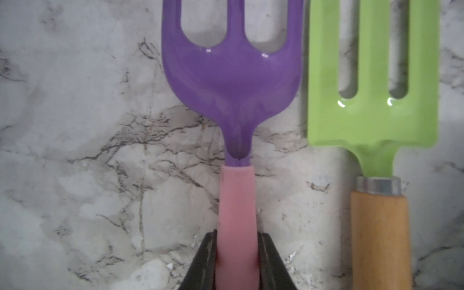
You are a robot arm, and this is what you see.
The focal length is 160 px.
Operator: Give the distance from the end effector fingertips to the wooden handle at (381, 237).
Robot: 2.9 inches
